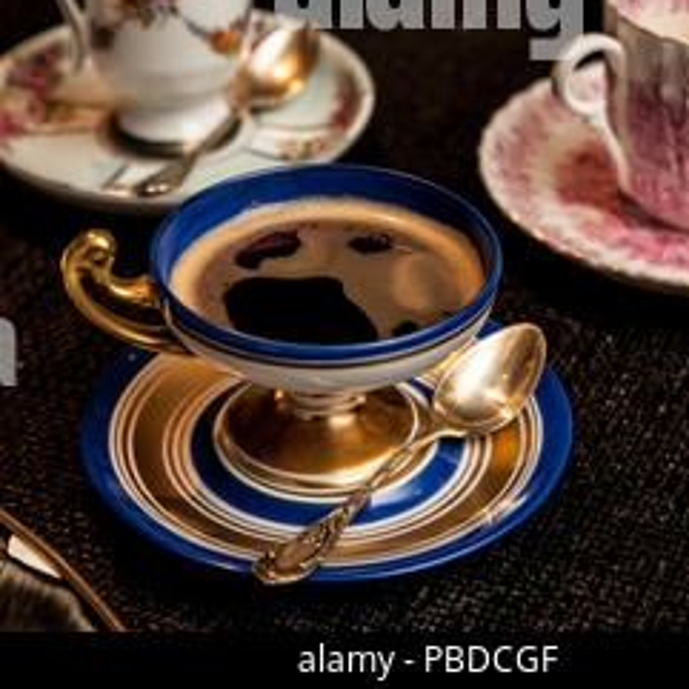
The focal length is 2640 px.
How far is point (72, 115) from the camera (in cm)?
83.6
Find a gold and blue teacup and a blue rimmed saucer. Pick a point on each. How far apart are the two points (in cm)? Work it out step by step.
Gold and blue teacup: pixel (287, 381), depth ~ 64.3 cm
Blue rimmed saucer: pixel (253, 518), depth ~ 65.9 cm
Gap across the image ~ 3.8 cm
Depth gap = 65.9 - 64.3 = 1.6 cm
Straight-line distance = sqrt(gap across the image**2 + depth gap**2) = sqrt(3.8**2 + 1.6**2) = 4.1 cm
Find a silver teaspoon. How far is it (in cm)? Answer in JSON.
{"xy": [453, 415], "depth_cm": 68.2}
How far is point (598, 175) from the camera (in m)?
0.807
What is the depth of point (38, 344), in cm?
74.1
